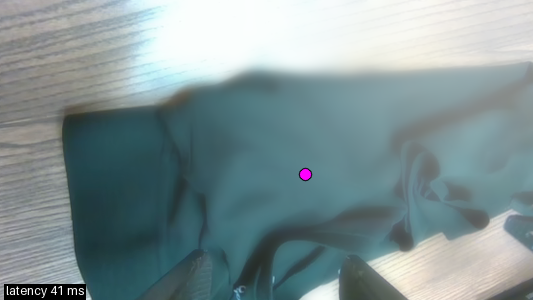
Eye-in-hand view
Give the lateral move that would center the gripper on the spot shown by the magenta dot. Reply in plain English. My estimate is 2.1 centimeters right.
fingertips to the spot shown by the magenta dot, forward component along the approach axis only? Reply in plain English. Around 13.3 centimeters to go.
